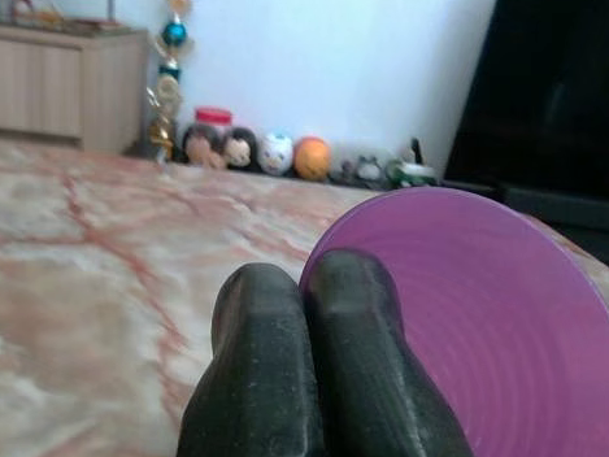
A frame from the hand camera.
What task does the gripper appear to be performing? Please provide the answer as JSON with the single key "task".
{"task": "handling a purple cup-like container"}
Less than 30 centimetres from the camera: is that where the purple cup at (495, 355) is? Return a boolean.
true
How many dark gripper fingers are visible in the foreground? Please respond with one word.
Two
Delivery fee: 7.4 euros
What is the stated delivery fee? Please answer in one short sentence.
The stated delivery fee is 7.4 euros.
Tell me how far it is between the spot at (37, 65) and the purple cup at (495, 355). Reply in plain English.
The 3D distance between the spot at (37, 65) and the purple cup at (495, 355) comes to 93.4 centimetres.
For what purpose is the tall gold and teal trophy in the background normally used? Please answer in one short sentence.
It is normally used to honour an achievement or a victory.
